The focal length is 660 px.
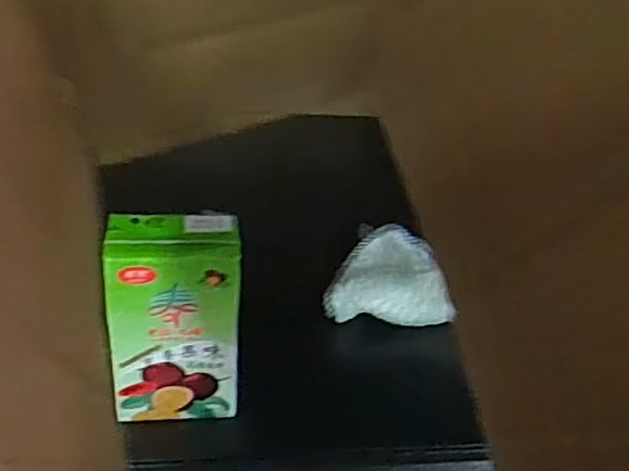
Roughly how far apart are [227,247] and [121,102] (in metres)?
0.12

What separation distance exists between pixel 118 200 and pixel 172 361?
0.544ft

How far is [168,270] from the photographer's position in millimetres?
312

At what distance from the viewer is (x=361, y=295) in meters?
0.43

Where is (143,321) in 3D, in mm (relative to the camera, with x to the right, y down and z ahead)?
(-84, 43, 326)

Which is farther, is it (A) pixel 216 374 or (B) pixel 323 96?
(A) pixel 216 374

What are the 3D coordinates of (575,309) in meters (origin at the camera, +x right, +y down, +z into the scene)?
(0.066, 0.019, 0.165)

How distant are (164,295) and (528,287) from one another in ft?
0.63

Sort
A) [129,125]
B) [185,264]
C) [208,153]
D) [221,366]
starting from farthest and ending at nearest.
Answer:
1. [208,153]
2. [221,366]
3. [185,264]
4. [129,125]

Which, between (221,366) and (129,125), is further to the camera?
(221,366)

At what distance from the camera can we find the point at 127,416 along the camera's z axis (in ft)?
1.15

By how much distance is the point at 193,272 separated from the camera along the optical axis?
31.4cm

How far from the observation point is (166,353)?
0.34m

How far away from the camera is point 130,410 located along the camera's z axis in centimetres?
35.1

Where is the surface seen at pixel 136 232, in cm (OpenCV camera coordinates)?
(-8.7, -0.1, 32.2)

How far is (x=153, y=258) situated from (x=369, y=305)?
0.17 m

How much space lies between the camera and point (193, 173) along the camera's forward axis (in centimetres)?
46.9

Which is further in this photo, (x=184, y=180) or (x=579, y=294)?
(x=184, y=180)

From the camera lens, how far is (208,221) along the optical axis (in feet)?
1.09

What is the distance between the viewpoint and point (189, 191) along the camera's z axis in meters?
0.47

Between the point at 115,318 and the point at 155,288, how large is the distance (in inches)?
1.03

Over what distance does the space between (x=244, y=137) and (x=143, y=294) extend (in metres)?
0.17

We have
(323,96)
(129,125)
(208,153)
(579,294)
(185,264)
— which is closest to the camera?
(579,294)
